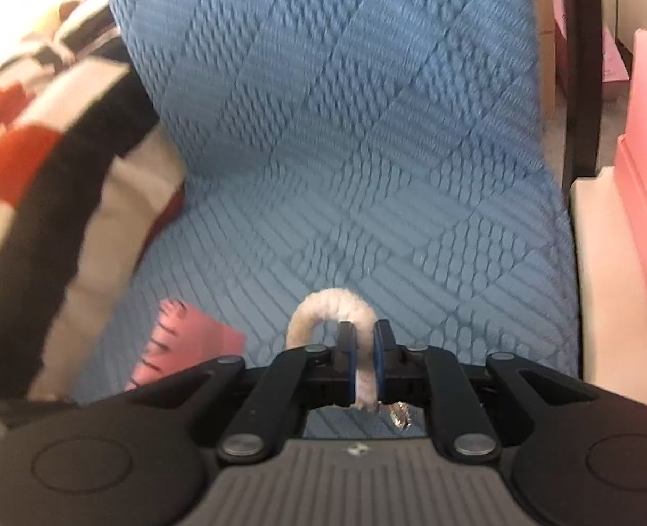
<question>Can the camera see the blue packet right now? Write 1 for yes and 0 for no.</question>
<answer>0</answer>
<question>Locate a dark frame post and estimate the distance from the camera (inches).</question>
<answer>(579, 40), 7 in</answer>
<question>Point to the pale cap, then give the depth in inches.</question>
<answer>Not in view</answer>
